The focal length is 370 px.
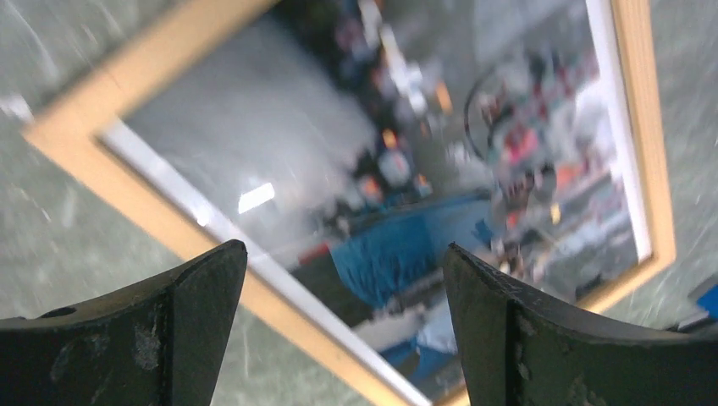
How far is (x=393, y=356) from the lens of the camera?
0.344 metres

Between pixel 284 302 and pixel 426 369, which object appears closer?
pixel 284 302

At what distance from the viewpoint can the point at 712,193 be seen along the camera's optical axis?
38.2 cm

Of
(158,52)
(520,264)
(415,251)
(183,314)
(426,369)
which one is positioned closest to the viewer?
(183,314)

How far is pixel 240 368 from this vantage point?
30.8 centimetres

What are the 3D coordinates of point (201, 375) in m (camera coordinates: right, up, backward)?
(-0.046, -0.050, -0.107)

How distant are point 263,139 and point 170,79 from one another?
59 millimetres

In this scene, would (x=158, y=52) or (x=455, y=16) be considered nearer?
(x=158, y=52)

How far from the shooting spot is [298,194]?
245 mm

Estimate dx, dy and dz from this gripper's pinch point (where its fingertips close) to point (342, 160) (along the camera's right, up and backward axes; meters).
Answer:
(-0.004, 0.047, -0.093)

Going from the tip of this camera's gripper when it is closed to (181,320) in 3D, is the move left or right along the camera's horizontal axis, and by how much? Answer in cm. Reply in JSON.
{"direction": "left", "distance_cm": 4.0}

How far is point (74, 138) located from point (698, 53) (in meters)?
0.443

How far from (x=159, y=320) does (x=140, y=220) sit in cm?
15.6

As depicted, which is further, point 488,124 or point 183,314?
point 488,124

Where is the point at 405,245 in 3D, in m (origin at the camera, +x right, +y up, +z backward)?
(0.038, -0.032, -0.287)

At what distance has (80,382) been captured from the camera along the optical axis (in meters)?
0.061

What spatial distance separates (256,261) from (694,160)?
0.417 meters

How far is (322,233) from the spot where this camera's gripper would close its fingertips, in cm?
11.5

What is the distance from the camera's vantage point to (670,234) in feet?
1.217

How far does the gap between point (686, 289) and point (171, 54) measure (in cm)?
61.1

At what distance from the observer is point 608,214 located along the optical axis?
0.341 metres

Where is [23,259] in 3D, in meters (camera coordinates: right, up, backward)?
(-0.202, -0.033, -0.219)

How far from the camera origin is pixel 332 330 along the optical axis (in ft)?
1.014

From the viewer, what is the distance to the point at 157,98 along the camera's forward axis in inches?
7.84

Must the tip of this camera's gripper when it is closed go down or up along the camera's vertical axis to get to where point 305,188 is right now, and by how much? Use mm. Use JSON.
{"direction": "up", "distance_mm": 29}

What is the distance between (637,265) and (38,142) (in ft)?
1.691

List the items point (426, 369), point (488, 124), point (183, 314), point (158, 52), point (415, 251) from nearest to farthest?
point (183, 314) < point (158, 52) < point (488, 124) < point (415, 251) < point (426, 369)
